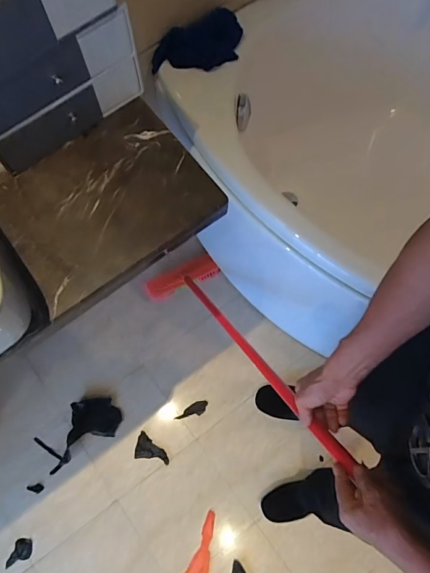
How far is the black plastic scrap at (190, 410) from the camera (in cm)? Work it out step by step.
Endpoints: (174, 420), (207, 402)
Actual size: about 12.3 cm
Apparent size = sqrt((207 - 174)^2 + (420 - 402)^2) = 38 px
Focal length: about 370 px
Depth = focal length * actual size / apparent size = 370 * 12.3 / 38 = 119.8 cm
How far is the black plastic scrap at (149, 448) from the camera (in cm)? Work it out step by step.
Endpoints: (134, 453), (169, 460)
Actual size: about 11.4 cm
Apparent size = sqrt((169 - 134)^2 + (460 - 453)^2) = 36 px
Depth = focal length * actual size / apparent size = 370 * 11.4 / 36 = 117.2 cm
